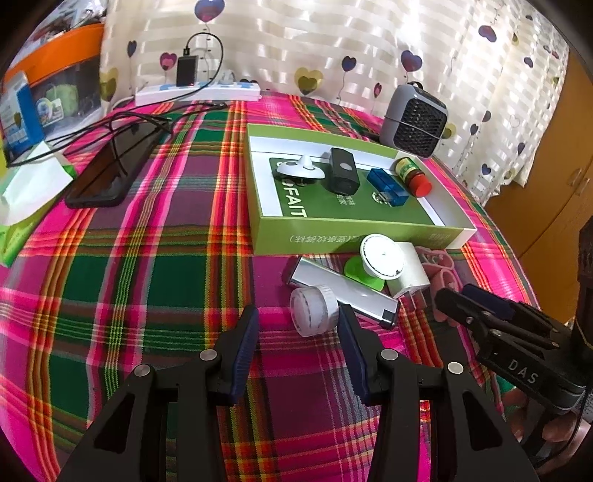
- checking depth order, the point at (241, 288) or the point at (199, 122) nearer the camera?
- the point at (241, 288)
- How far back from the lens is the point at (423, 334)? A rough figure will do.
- 6 inches
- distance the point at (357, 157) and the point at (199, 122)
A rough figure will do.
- 9 inches
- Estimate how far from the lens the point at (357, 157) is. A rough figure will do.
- 10 inches
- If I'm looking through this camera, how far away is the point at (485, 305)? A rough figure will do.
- 6 inches
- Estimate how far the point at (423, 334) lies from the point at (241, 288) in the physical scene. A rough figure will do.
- 5 inches
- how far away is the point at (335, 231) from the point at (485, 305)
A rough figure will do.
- 6 inches
